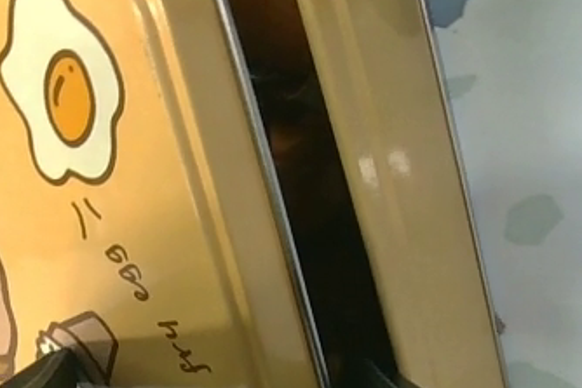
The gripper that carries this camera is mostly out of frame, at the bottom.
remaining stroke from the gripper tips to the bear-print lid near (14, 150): 1.7 centimeters
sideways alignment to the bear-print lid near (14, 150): Left: 3.5 centimeters
